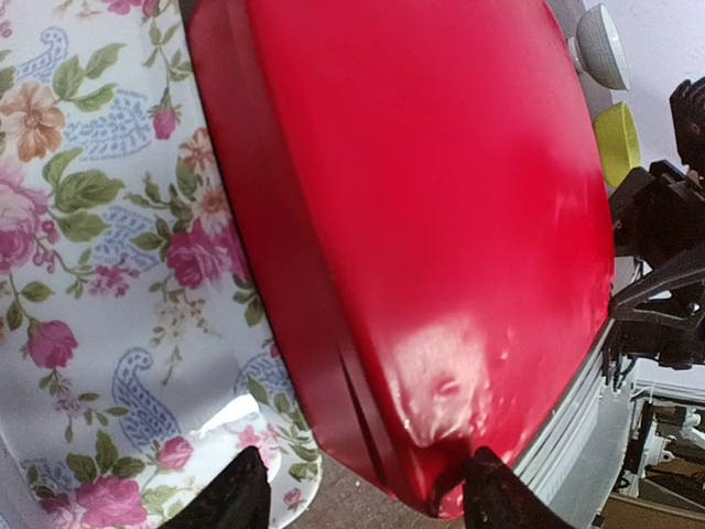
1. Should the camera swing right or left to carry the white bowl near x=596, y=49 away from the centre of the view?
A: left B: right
A: left
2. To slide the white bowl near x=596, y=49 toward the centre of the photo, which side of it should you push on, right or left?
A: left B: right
B: right
